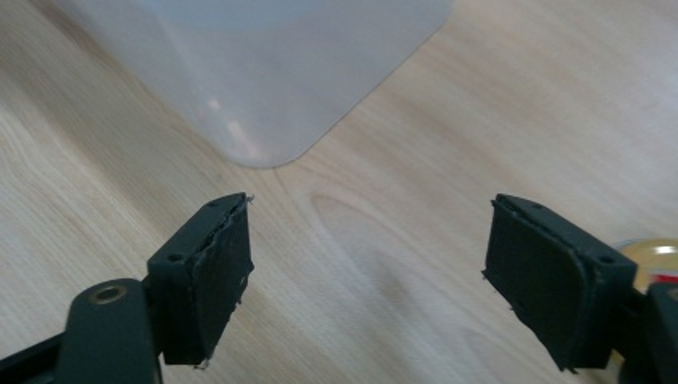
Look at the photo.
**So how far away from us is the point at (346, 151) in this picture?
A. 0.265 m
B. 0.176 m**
B

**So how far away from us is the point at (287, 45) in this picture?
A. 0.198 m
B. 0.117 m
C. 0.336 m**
A

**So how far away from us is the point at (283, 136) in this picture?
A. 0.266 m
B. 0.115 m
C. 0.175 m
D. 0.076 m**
C

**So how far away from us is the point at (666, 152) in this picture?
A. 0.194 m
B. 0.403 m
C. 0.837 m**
A

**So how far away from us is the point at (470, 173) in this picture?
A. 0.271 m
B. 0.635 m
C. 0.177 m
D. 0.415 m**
C

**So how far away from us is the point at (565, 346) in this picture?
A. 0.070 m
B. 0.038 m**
A

